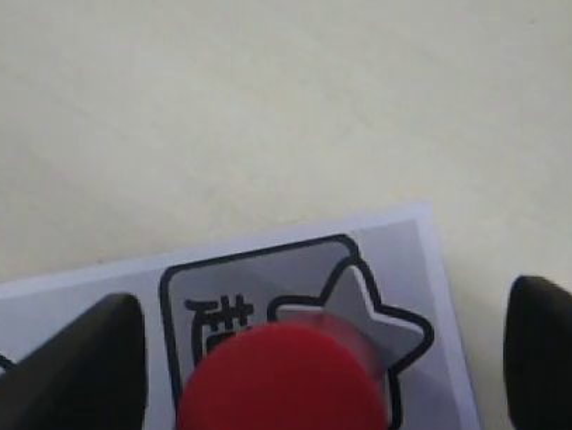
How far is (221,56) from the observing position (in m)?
0.177

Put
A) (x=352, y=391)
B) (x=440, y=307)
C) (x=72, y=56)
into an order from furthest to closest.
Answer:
(x=72, y=56) → (x=440, y=307) → (x=352, y=391)

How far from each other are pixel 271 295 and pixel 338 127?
4.4 centimetres

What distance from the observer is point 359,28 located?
6.82 inches

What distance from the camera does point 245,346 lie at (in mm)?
113

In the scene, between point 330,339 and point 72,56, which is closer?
point 330,339

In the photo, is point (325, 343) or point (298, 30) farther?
point (298, 30)

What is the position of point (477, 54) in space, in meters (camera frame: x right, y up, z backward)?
(0.047, 0.040, -0.168)

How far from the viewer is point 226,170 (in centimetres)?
17.4

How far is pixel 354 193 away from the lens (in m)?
0.169

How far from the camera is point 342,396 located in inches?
4.31

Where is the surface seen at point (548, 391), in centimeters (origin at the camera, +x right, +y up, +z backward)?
(3.8, -2.6, -10.3)

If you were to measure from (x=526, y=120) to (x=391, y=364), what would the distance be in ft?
0.218

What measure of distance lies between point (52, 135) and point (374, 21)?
0.088 metres

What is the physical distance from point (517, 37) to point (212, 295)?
98mm

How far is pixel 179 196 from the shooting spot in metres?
0.174

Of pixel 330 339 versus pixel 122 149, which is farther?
pixel 122 149

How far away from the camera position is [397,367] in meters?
0.163

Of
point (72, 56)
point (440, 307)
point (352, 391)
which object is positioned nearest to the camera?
point (352, 391)

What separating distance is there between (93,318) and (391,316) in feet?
0.260

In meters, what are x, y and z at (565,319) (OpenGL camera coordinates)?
(0.039, -0.015, -0.098)

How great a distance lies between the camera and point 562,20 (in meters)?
0.167

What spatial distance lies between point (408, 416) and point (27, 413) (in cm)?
10.2
